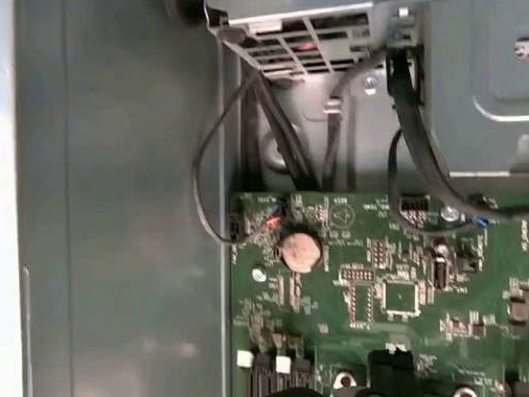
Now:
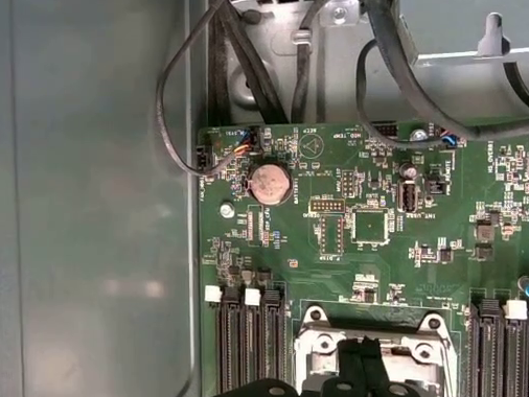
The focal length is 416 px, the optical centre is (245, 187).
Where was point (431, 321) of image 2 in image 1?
[463, 395]
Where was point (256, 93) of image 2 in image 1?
[287, 159]
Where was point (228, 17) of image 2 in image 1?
[260, 86]
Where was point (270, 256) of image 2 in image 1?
[301, 321]
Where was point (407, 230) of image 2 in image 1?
[438, 303]
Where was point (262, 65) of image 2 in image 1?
[293, 130]
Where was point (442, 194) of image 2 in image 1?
[475, 271]
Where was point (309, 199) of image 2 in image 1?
[340, 267]
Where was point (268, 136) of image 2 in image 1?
[299, 204]
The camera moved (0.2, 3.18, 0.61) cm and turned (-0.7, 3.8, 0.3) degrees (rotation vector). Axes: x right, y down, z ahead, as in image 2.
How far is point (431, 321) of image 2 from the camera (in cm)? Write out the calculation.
In image 1: (463, 395)
Lens distortion: small
With the camera's turn undone = (463, 395) rotated by (0.7, -3.8, -0.3) degrees = (429, 381)
Disparity in y = 381 - 321 = 60 px
Pixels from centre = 381 - 187 = 194 px
Depth = (focal length * move down - pixels from centre * move ahead) / disparity = (416 * 3.18 - 194 * 0.61) / 60 = (1322.88 - 118.34) / 60 = 1204.54 / 60 = 20.1 cm
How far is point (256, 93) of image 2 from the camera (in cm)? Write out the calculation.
In image 1: (287, 159)
Lens distortion: small
With the camera's turn undone = (287, 159) rotated by (0.7, -3.8, -0.3) degrees = (259, 154)
Disparity in y = 154 - 93 = 61 px
Pixels from centre = 154 - 187 = -33 px
Depth = (focal length * move down - pixels from centre * move ahead) / disparity = (416 * 3.18 - (-33) * 0.61) / 61 = (1322.88 - (-20.13)) / 61 = 1343.01 / 61 = 22.0 cm
